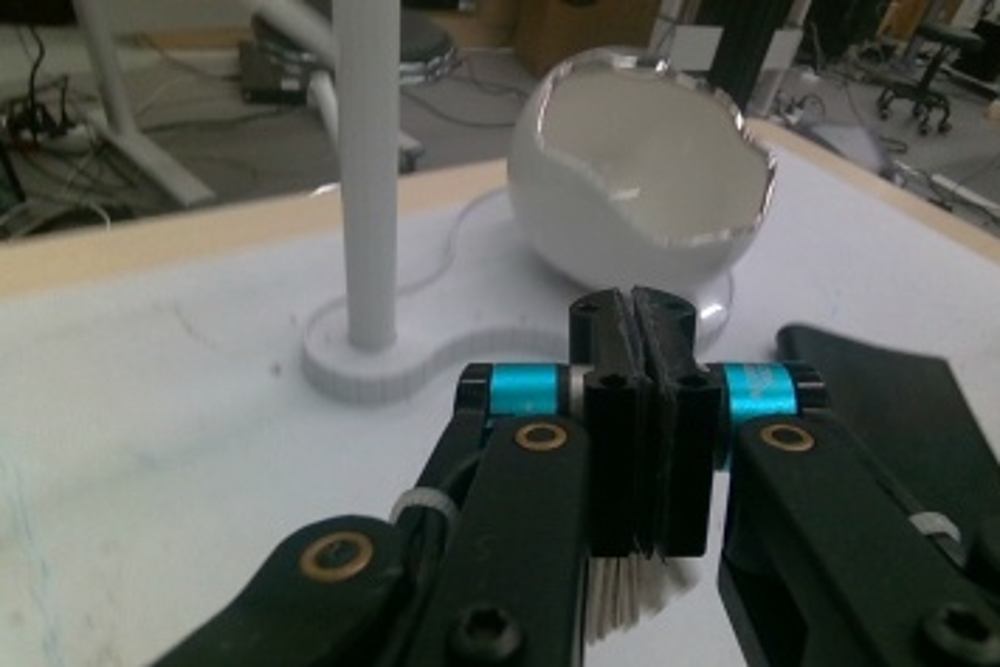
sensor-to-white bowl distance - 365 millimeters
true width of the white bowl - 122 millimeters
